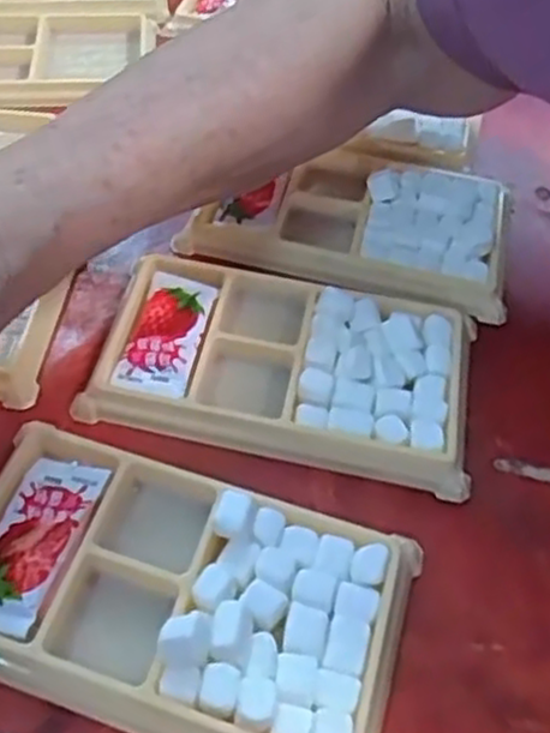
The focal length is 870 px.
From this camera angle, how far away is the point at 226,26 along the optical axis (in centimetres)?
29.8

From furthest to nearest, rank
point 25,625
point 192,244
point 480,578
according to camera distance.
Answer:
point 192,244 > point 480,578 > point 25,625

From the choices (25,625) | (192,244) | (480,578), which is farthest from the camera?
(192,244)

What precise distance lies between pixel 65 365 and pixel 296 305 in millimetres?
92

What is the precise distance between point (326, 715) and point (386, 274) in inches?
6.63

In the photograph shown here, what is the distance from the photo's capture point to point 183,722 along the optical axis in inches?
9.78

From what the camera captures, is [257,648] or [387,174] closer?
[257,648]

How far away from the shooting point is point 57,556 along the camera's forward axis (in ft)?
0.886

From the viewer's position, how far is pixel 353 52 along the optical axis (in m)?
0.309

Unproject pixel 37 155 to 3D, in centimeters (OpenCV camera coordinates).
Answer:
(-7.7, -6.8, 26.9)

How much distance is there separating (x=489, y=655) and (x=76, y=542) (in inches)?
4.98

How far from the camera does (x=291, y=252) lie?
35.6cm

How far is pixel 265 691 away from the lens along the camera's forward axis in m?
0.250

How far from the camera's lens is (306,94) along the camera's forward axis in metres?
0.306

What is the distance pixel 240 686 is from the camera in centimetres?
25.0

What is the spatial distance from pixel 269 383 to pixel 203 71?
0.377 feet

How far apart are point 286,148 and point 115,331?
9.5 centimetres

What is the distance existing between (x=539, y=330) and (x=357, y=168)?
0.357 feet

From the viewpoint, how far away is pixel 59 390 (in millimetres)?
322

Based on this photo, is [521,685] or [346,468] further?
[346,468]

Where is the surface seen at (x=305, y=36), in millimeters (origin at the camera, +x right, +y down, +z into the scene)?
(11, -117, 294)

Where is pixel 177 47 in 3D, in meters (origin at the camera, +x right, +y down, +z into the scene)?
(-0.035, -0.114, 0.294)
